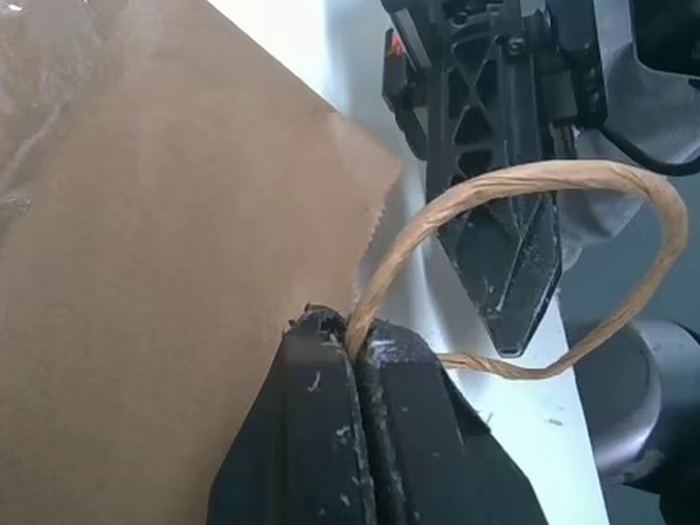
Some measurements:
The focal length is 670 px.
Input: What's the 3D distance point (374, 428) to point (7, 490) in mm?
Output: 55 mm.
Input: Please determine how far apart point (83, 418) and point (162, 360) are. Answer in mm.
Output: 16 mm.
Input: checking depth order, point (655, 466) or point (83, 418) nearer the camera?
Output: Point (83, 418).
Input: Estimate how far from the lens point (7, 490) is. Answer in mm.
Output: 87 mm.
